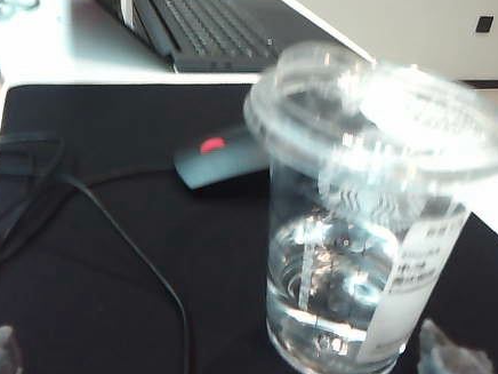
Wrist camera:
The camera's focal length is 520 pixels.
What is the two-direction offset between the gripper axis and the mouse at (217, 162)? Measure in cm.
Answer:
Left 2.2 cm, down 8.5 cm
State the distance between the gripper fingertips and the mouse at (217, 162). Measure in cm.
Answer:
21.9 cm
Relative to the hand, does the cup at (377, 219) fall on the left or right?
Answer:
Right
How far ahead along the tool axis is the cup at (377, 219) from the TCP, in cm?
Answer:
6.0 cm
